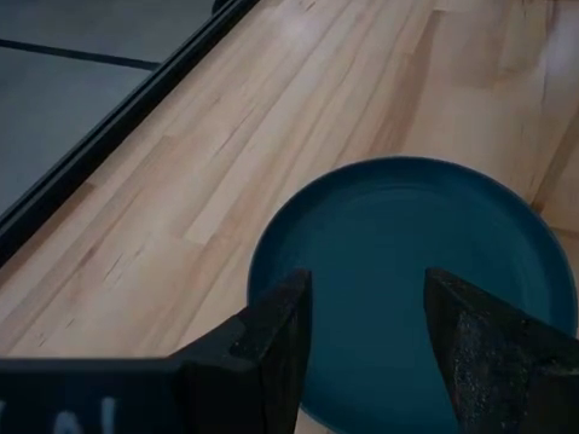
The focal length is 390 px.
How far away from the viewer does the dark teal plate near column 399, row 215 sit? Roughly is fine. Tell me briefly. -> Roughly 296 millimeters.
how much do we shift the wrist sideways to center the fingers on the dark teal plate near column 399, row 215
Roughly is fine. Tell me briefly. -> From here, 35 millimeters right.
